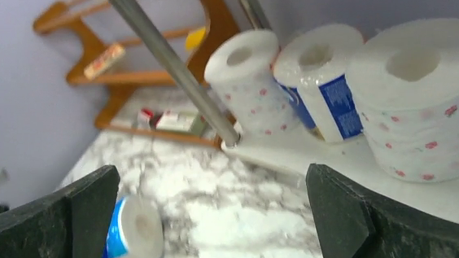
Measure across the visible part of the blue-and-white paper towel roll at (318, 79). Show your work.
Physical size ≈ 12.5 cm
Endpoints: (317, 132), (319, 27)
Size in pixels = √((319 − 317)² + (132 − 27)²) = 105 px
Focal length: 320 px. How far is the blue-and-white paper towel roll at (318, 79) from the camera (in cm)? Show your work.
Depth = focal length × physical size ÷ size in pixels = 320 × 12.5 ÷ 105 = 38.1 cm
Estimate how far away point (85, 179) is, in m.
0.12
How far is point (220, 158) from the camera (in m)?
0.59
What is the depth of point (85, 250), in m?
0.11
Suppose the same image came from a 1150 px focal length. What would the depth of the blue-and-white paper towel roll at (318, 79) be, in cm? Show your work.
Depth = focal length × physical size ÷ size in pixels = 1150 × 12.5 ÷ 105 = 136.9 cm
